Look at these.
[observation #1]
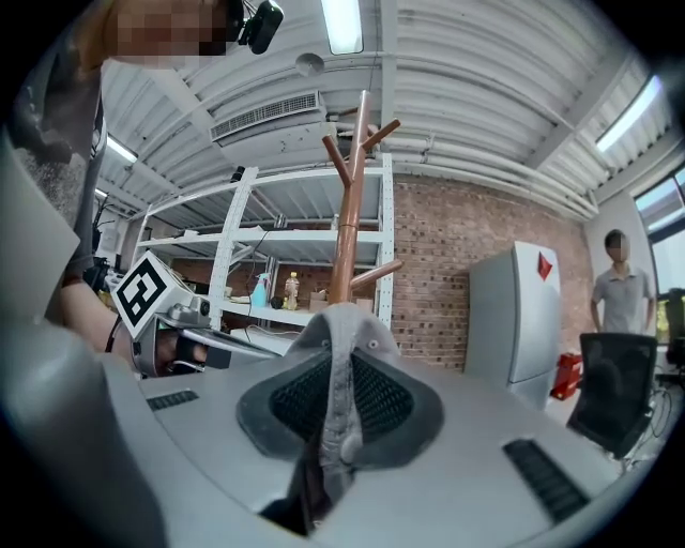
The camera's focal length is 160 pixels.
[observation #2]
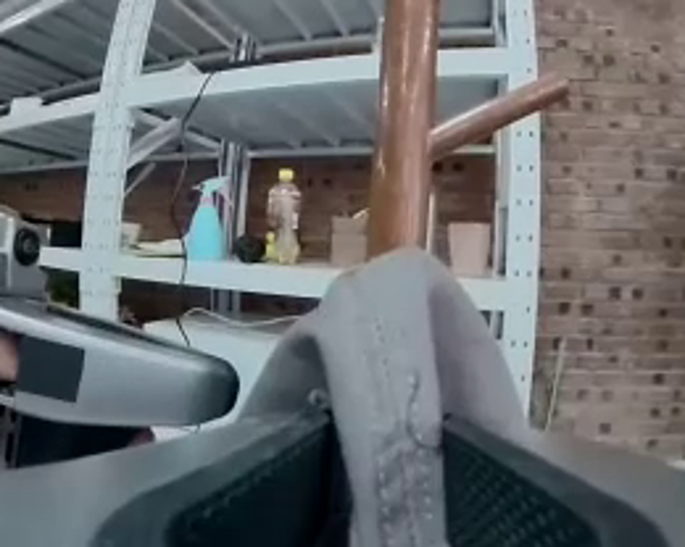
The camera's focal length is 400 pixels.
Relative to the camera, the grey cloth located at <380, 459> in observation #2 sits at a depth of 102 mm.
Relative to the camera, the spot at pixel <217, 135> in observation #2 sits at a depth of 1251 mm.
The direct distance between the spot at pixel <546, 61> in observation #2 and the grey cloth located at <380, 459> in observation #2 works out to 1491 mm.
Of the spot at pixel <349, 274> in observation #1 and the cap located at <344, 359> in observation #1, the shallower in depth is the cap located at <344, 359> in observation #1.
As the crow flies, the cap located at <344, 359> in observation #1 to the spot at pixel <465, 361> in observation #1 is 1544 mm.
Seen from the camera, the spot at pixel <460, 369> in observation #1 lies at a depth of 1103 mm.
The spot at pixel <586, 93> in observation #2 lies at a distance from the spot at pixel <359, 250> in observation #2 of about 1015 mm.
